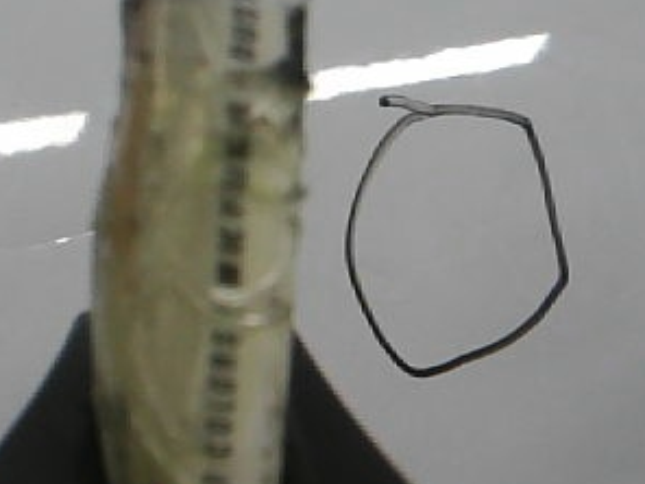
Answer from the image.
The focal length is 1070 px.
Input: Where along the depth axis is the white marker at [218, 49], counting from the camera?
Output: Approx. 6.8 cm
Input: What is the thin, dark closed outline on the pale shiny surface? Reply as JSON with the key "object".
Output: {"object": "hand-drawn loop"}
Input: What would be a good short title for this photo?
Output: Close-up at a glossy board
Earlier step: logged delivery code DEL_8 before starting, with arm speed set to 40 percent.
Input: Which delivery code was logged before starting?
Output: DEL_8
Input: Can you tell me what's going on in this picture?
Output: A blurry, pale yellowish cylinder with dark printing stands in front of a shiny light-grey surface, with dark shapes on either side of its base and a black line shape to its right.
